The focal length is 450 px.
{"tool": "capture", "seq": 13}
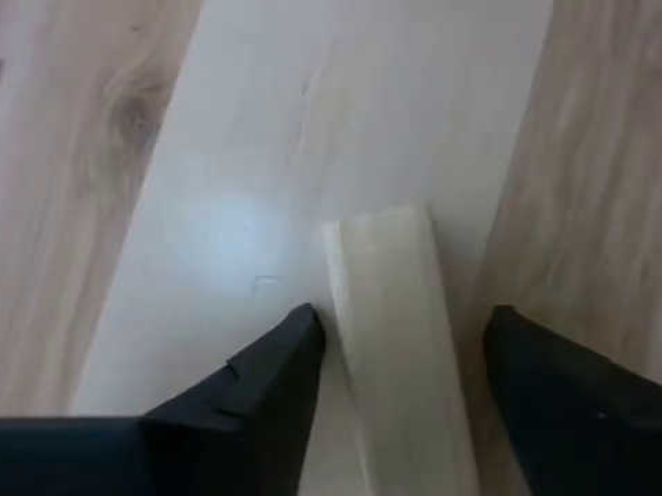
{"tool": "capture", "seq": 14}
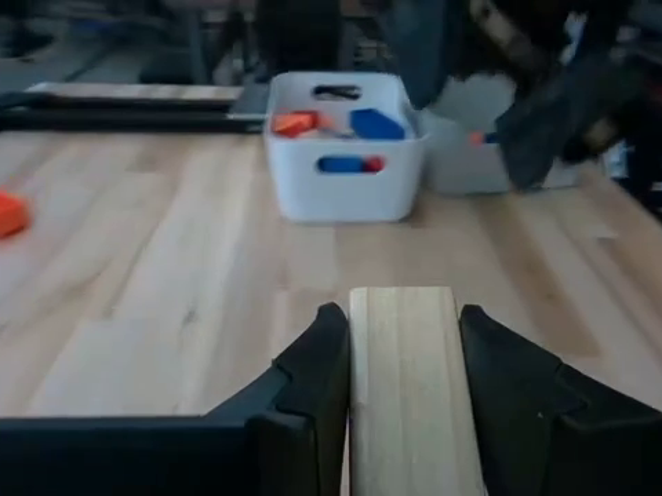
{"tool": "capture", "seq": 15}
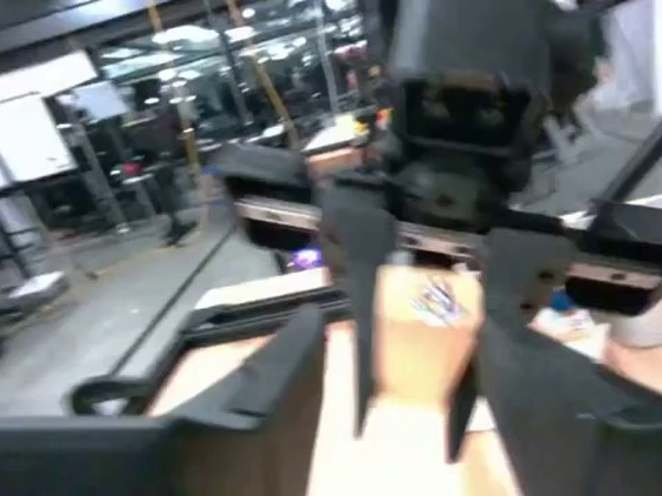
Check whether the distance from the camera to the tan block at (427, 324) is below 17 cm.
Yes
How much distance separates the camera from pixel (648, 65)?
About 339.2 cm
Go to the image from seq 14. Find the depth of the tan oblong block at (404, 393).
About 9.2 cm
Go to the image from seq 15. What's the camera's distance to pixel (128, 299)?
About 347.6 cm
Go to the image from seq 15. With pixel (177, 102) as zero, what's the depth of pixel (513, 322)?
About -446.0 cm
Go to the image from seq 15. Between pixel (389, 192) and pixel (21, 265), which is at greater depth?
Pixel (21, 265)
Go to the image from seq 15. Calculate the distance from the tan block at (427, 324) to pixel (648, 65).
About 438.5 cm
